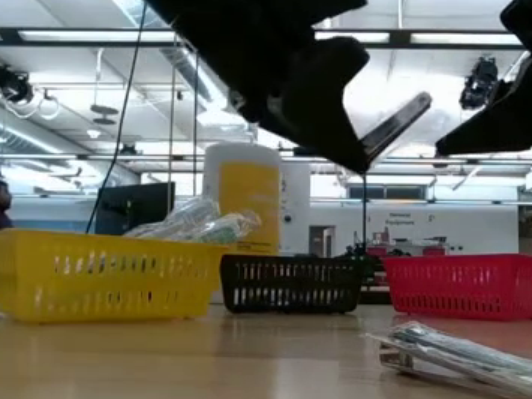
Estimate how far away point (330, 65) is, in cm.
24.5
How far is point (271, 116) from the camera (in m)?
0.247
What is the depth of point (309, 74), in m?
0.243
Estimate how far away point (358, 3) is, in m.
0.310
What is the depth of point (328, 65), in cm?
24.5
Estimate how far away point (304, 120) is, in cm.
24.9
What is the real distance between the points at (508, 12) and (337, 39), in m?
0.191
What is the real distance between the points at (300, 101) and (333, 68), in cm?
2.4
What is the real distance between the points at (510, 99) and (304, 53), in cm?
15.8
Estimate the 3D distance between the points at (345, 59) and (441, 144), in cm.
15.3
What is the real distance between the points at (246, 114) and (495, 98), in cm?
19.6
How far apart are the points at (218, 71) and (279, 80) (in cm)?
8.2
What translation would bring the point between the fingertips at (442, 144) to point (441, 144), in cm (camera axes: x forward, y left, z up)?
1.4, -0.2, 0.2
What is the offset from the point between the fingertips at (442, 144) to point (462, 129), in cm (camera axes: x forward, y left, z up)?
-2.1, -0.9, 0.7
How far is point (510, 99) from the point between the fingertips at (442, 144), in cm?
5.7
